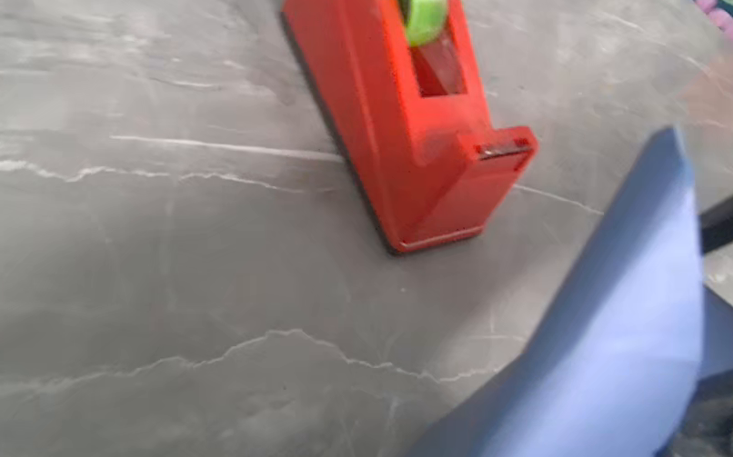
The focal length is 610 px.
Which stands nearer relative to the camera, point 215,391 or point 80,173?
point 215,391

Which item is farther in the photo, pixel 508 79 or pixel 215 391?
pixel 508 79

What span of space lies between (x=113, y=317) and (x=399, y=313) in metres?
0.125

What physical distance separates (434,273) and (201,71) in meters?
0.150

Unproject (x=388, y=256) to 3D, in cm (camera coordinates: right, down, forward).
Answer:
(1.0, 1.4, 29.8)

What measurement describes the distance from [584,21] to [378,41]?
27.5 centimetres

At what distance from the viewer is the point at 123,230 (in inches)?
9.77

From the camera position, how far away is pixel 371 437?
0.813ft

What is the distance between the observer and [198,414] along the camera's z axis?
0.224 meters

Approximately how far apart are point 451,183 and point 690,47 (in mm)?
397

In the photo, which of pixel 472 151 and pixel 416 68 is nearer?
pixel 472 151

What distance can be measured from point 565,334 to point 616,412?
0.016 metres

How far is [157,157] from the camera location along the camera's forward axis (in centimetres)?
27.2

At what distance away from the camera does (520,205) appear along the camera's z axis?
0.356 meters

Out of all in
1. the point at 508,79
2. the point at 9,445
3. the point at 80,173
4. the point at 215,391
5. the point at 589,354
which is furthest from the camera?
the point at 508,79

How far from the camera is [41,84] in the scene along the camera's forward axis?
26.6cm

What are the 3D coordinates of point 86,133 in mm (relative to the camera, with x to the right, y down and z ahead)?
(-122, -38, 264)

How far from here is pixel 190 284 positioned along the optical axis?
24.8 centimetres

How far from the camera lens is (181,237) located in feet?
0.845

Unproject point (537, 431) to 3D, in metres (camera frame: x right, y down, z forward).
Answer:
(0.024, 0.028, 0.087)

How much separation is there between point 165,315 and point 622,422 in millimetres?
187

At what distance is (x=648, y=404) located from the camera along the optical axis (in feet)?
0.314

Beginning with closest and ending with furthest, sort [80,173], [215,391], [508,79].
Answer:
1. [215,391]
2. [80,173]
3. [508,79]
